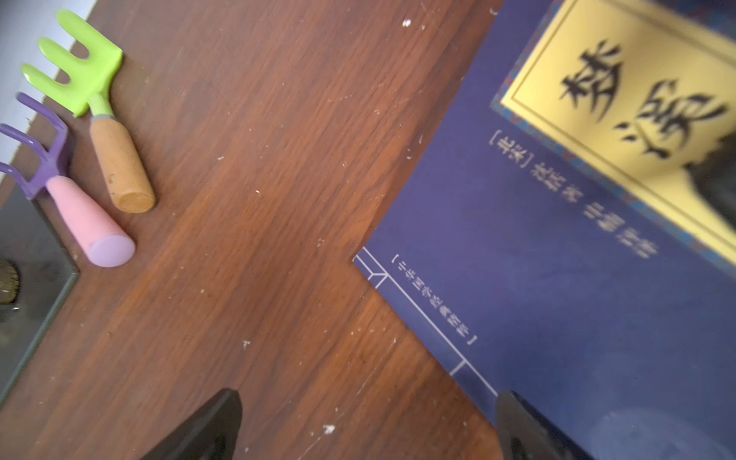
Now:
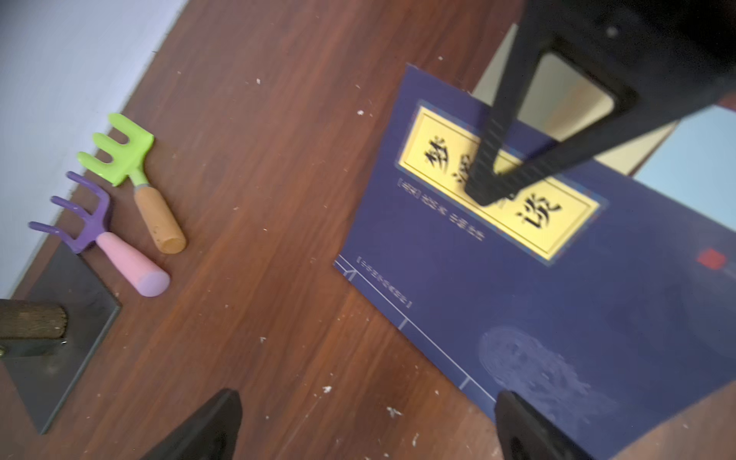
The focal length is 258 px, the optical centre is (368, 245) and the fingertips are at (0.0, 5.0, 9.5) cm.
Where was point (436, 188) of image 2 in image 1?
[569, 152]
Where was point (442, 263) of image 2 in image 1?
[554, 289]
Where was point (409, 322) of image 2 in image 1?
[469, 367]
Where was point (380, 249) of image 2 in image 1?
[436, 248]
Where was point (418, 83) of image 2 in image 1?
out of view
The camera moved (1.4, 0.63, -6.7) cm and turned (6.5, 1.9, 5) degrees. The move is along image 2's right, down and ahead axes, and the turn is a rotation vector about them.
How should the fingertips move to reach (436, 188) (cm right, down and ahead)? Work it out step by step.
Same point in image 1: (569, 152)
Lens distortion: small
Without the rotation = (569, 152) rotated by (-6.5, -1.9, -5) degrees = (542, 170)
Shift in x = 542 - 436 = 106 px
Pixels from centre = 542 - 368 = 174 px
Depth = (focal length * move right - pixels from centre * move ahead) / shift = (258 * 1.4 - 174 * (-6.7)) / 106 = (361.2 - (-1165.8)) / 106 = 1527 / 106 = 14.4 cm
Right of the camera: about 3.8 cm
Down from the camera: about -3.0 cm
Offset = (right, down, depth) - fingertips = (3.8, -3.0, 14.4) - (0.0, 5.0, 9.5) = (3.8, -8.0, 4.9) cm
Between the fingers? no
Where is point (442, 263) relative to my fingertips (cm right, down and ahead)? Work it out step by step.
Same point in image 1: (554, 289)
Lens distortion: small
Without the rotation = (554, 289) rotated by (-6.5, -1.9, -5) degrees = (550, 302)
Shift in x = 550 - 442 = 108 px
Pixels from centre = 550 - 368 = 182 px
Depth = (focal length * move right - pixels from centre * move ahead) / shift = (258 * 1.4 - 182 * (-6.7)) / 108 = (361.2 - (-1219.4)) / 108 = 1580.6 / 108 = 14.6 cm
Right of the camera = (x - centre x) * depth / focal length = (442 - 368) * 14.6 / 258 = 4.2 cm
Down from the camera = (y - centre y) * depth / focal length = (263 - 245) * 14.6 / 258 = 1.0 cm
Offset = (right, down, depth) - fingertips = (4.2, 1.0, 14.6) - (0.0, 5.0, 9.5) = (4.2, -4.0, 5.1) cm
Between the fingers? no
